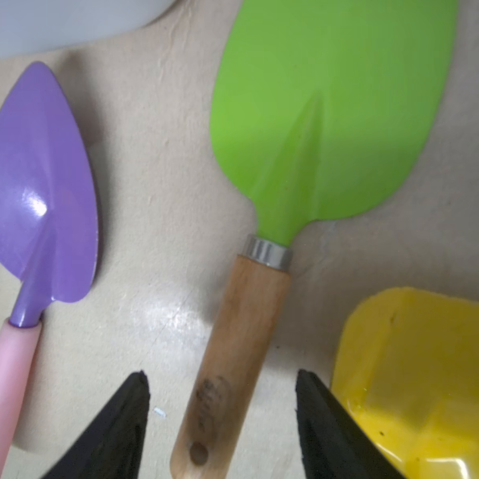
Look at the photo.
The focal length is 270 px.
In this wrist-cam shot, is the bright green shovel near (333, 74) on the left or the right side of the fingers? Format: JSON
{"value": "right"}
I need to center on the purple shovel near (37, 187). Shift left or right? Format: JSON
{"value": "left"}
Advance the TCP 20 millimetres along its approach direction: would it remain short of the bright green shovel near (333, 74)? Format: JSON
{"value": true}
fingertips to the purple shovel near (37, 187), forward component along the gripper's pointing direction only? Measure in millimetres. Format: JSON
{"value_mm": 62}
